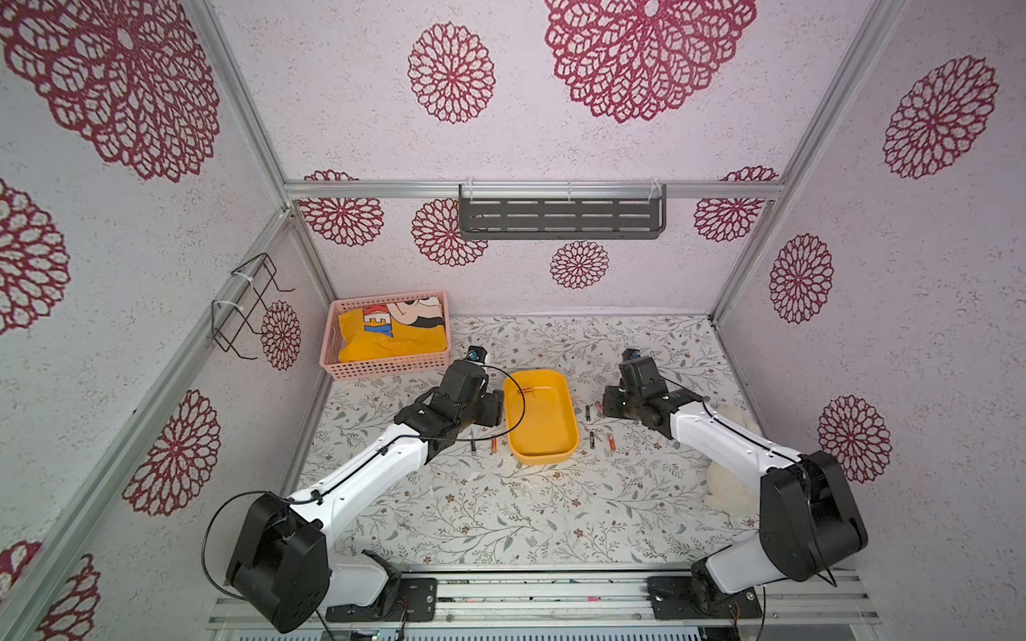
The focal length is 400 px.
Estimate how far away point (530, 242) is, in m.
1.094
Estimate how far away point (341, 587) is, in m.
0.540
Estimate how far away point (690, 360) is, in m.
1.135
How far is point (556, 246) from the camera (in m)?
1.108
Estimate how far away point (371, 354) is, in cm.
103.7
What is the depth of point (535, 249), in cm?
111.0
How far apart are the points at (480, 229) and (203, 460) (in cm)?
78.6
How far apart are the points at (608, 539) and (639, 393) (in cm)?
34.1
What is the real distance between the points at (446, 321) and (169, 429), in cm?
64.2
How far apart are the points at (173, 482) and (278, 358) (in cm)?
36.6
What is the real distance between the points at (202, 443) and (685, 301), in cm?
127.5
